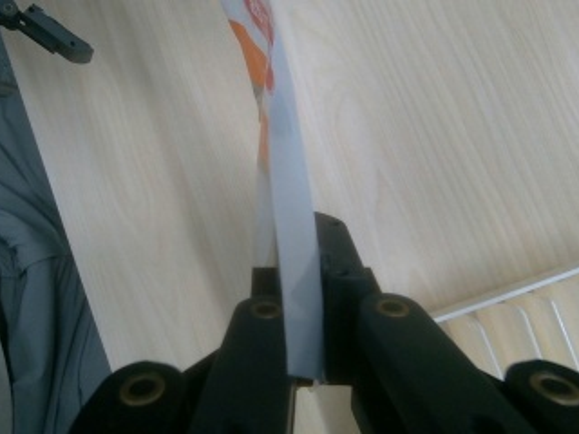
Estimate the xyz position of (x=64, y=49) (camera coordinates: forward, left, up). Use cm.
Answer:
(23.8, 14.1, 10.5)

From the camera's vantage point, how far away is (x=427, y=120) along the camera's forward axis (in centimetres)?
33.6

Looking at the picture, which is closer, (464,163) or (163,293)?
(163,293)

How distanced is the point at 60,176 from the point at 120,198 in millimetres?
54

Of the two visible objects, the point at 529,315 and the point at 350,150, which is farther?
the point at 350,150

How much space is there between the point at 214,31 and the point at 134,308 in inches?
9.58

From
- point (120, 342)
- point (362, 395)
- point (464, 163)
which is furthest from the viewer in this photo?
point (464, 163)

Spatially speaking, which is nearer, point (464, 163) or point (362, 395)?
point (362, 395)

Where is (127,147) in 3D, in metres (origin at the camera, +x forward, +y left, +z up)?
(0.324, 0.136, 0.059)

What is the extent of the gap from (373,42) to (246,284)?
0.233 metres

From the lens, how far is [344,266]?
0.085 metres

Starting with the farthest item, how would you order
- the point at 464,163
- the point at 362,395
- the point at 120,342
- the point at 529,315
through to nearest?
1. the point at 464,163
2. the point at 120,342
3. the point at 529,315
4. the point at 362,395

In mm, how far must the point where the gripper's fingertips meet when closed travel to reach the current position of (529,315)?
226

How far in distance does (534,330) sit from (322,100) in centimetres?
22.9

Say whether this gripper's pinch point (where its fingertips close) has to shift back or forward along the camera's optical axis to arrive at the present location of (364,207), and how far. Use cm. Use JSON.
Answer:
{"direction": "forward", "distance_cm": 21.4}

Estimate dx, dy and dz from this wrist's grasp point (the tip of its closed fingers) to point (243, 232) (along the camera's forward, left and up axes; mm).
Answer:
(208, 41, -6)

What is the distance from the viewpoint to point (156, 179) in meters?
0.322

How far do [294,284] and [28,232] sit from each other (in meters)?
0.358

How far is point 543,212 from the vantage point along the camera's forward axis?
0.333 meters

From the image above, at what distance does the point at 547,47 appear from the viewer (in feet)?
1.141

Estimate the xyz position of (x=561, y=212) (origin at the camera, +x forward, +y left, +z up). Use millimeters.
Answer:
(334, -224, 4)

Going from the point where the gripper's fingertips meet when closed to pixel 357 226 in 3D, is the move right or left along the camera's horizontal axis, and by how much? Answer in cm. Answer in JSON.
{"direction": "right", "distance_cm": 5.2}

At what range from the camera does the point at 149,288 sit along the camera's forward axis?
0.312 m

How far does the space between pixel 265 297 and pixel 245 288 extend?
24.2 cm

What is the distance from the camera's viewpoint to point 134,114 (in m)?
0.327

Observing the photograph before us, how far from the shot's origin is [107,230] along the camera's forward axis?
1.035 feet

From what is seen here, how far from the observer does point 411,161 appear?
0.332 metres
